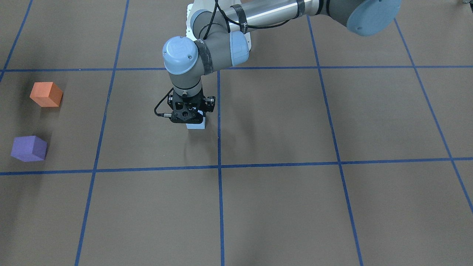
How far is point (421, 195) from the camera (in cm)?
82.2
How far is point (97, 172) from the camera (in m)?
0.811
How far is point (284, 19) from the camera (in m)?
0.720
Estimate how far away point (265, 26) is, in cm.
71.4
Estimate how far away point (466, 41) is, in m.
1.127
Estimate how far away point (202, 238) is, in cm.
74.3
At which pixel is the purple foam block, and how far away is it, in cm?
(28, 148), 76.5 cm
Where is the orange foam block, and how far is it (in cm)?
(44, 94), 84.3 cm
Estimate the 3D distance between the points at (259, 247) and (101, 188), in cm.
51.0
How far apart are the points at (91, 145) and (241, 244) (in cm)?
58.2
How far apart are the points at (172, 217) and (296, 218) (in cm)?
37.4
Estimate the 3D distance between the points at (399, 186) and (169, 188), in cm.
74.8
